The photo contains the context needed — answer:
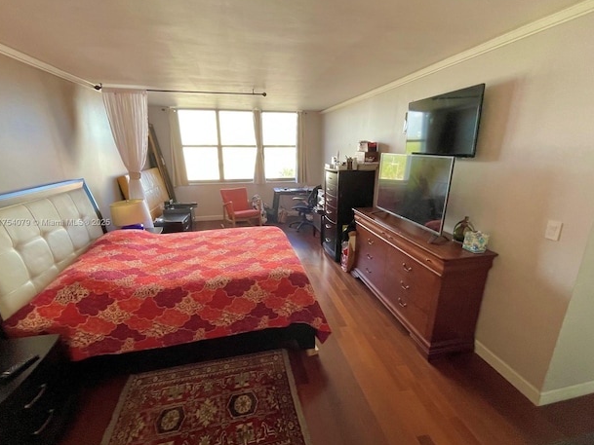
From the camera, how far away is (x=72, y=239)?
226 centimetres

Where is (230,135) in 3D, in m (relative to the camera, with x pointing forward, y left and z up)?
(5.59, 1.43, 1.87)

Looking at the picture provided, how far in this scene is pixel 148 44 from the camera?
6.37 ft

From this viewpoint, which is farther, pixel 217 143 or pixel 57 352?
pixel 217 143

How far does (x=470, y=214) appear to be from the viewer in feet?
7.01

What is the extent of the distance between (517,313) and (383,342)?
0.98 m

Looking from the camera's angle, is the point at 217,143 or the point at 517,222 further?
the point at 217,143

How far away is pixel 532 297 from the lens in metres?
1.70

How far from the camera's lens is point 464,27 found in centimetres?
164

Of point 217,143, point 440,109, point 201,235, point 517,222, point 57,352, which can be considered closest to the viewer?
point 57,352

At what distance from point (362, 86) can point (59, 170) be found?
334cm

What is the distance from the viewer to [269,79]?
9.81 feet

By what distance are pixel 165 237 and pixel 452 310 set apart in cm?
280

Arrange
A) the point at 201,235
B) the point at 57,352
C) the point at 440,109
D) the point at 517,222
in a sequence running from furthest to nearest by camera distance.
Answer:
the point at 201,235 > the point at 440,109 > the point at 517,222 > the point at 57,352

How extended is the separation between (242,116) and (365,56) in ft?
12.7

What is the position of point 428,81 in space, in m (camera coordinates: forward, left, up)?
(2.51, -1.28, 1.37)

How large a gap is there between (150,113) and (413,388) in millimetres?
5924

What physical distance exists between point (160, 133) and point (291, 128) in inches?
107

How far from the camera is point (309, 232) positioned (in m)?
5.19

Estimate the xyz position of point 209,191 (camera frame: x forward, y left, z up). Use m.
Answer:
(5.74, 1.95, 0.69)

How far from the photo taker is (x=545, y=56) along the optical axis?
1562 mm

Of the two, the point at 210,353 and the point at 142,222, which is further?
the point at 142,222

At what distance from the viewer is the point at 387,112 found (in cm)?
322
